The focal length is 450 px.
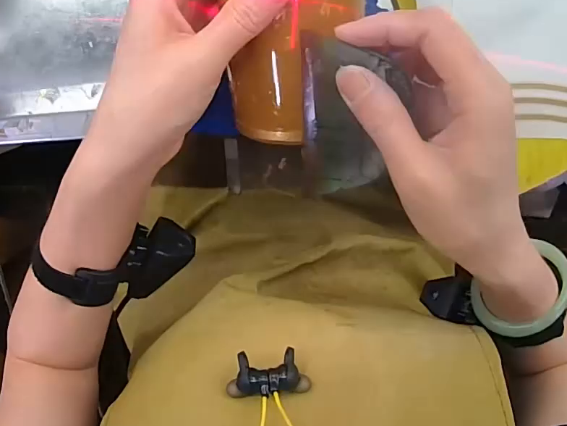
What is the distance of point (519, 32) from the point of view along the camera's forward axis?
1.023 feet

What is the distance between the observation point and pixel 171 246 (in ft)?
0.992

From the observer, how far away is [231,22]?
0.186 m

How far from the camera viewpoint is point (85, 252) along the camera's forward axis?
0.808ft

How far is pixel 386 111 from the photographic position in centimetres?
19.7

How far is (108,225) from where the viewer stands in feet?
0.810

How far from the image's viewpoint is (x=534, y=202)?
1134mm

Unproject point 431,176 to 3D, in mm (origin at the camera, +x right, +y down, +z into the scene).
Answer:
(65, -14, 190)

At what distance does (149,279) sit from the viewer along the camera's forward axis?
309mm

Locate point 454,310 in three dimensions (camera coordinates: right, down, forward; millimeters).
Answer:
(126, 75, 307)

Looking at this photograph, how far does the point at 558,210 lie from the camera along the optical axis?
3.832 ft
